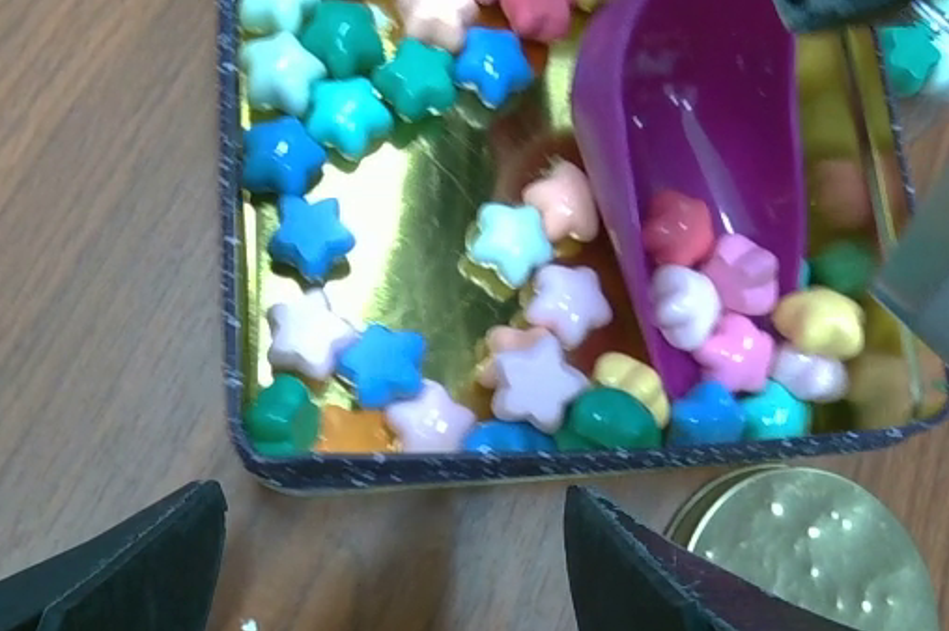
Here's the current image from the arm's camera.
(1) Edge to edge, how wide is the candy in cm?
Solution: Around 2.2 centimetres
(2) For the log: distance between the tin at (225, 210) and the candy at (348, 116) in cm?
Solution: Around 4.4 centimetres
